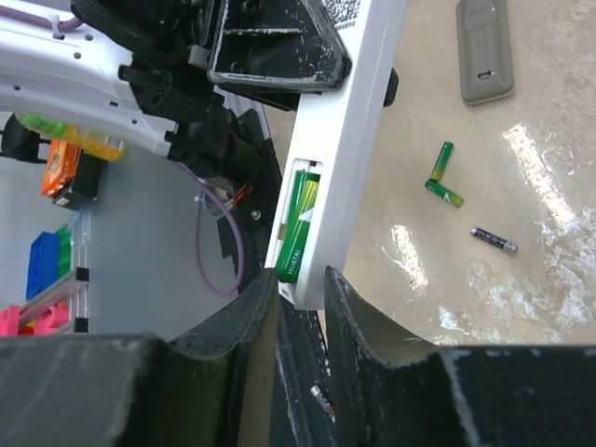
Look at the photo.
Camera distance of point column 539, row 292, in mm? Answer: 317 millimetres.
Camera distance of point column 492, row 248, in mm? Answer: 347 millimetres.
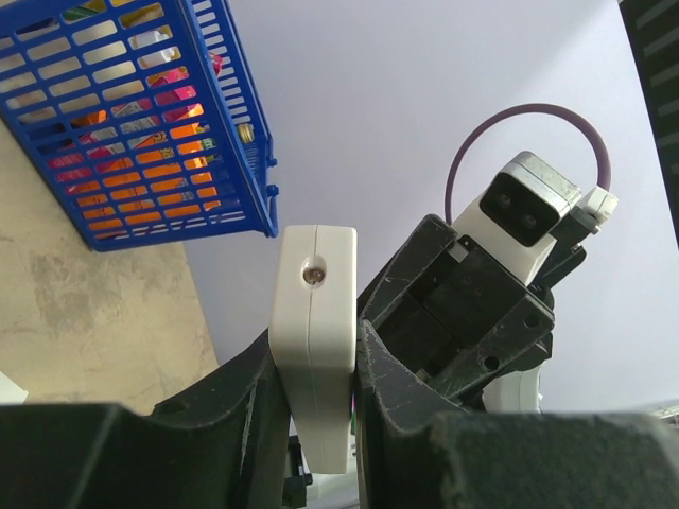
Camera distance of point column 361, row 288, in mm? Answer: 801 millimetres.
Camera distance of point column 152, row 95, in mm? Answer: 371 millimetres.
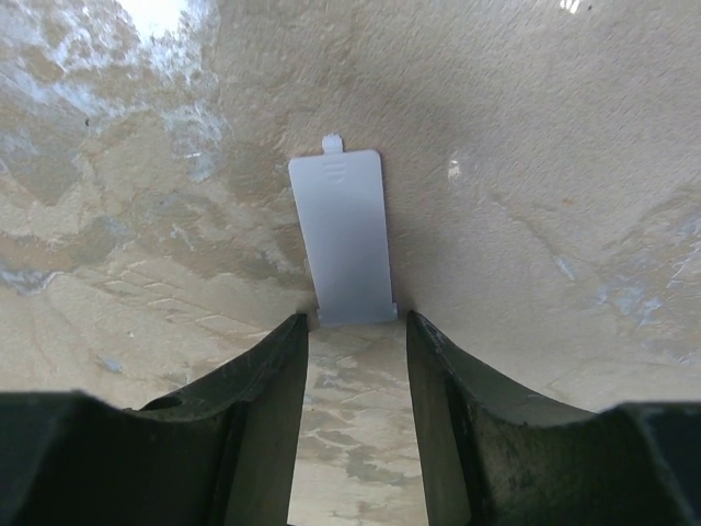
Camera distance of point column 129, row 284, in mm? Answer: 139 millimetres.
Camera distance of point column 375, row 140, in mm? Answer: 110 millimetres.
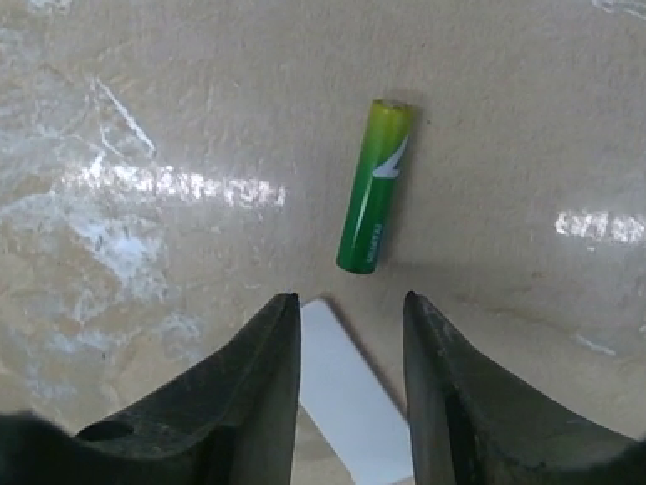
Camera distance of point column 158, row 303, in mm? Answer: 192 millimetres.
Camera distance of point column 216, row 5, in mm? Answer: 159 millimetres.
